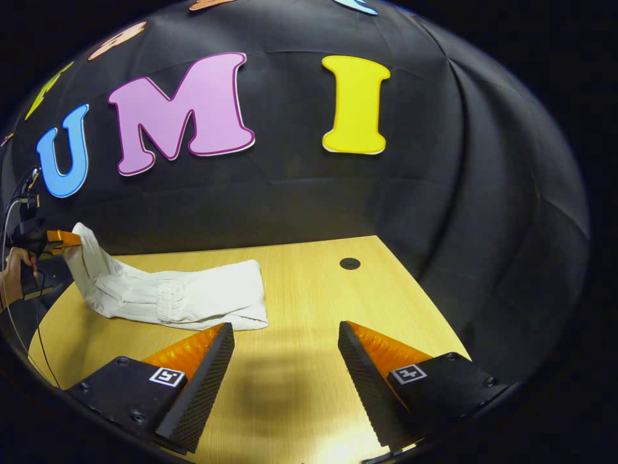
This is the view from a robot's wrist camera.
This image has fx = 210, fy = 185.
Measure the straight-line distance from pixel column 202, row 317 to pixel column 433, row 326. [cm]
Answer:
My estimate is 46.2 cm.
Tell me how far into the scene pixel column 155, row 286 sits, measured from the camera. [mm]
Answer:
Roughly 418 mm.
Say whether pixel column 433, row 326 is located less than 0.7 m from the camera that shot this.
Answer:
yes
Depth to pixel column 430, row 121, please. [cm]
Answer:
Pixel column 430, row 121 sits about 42.6 cm away.
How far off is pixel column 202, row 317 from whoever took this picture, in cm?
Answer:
Around 32.5 cm.
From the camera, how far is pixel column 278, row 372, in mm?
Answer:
Maybe 261 mm.
